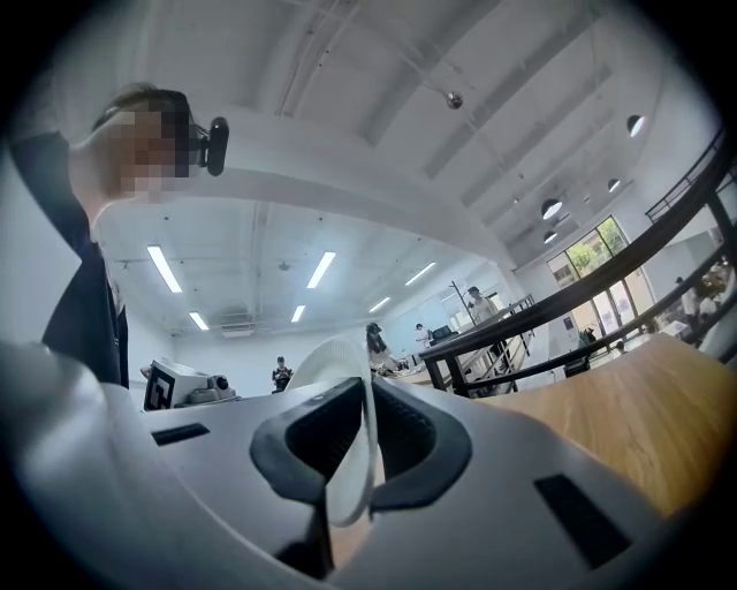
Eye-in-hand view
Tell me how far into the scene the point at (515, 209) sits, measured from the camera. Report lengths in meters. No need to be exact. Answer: 4.0 metres
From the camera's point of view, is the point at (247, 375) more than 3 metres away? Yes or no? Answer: yes
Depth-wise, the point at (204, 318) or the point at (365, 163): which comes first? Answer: the point at (365, 163)
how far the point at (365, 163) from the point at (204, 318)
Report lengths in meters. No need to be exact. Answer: 5.9 metres
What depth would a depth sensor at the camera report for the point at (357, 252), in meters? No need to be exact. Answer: 4.3 metres
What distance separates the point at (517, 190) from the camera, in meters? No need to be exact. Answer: 3.4 metres
